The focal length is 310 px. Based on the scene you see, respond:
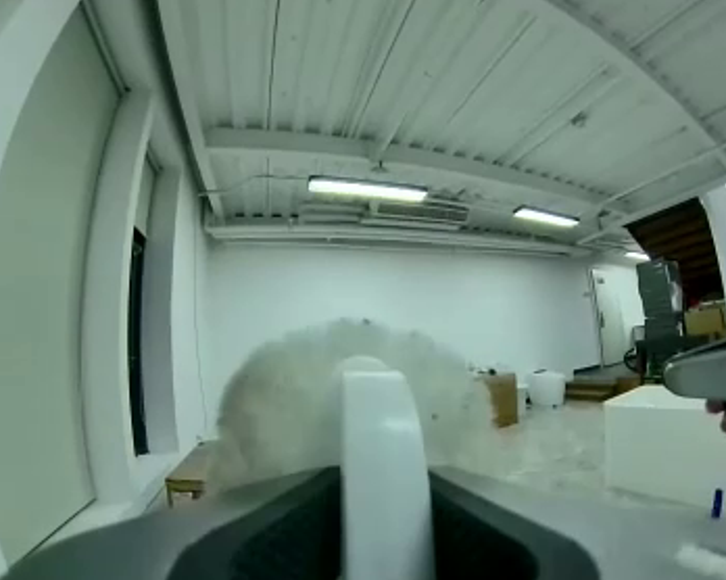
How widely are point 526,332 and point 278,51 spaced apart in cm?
463.0

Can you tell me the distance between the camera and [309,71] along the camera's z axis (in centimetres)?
187.9

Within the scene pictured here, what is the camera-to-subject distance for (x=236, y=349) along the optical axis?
10.569 ft

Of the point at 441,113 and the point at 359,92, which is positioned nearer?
the point at 359,92

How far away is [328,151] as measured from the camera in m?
2.436

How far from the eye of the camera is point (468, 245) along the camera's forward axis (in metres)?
4.239

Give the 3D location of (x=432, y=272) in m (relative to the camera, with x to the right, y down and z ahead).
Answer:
(0.937, -0.244, 4.203)

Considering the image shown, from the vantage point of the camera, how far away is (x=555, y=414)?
347.3 centimetres

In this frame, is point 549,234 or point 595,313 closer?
point 549,234

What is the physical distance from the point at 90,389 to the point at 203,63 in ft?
6.323

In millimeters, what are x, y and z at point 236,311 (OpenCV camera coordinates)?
(-1373, 226, 3312)

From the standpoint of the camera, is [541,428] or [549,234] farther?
[549,234]

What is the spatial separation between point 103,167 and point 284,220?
2.339 m

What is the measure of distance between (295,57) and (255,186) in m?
1.554

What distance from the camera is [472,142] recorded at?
265.1 centimetres

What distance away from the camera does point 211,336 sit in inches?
124.45

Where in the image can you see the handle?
(384, 547)

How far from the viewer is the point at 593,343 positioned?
500.1 cm
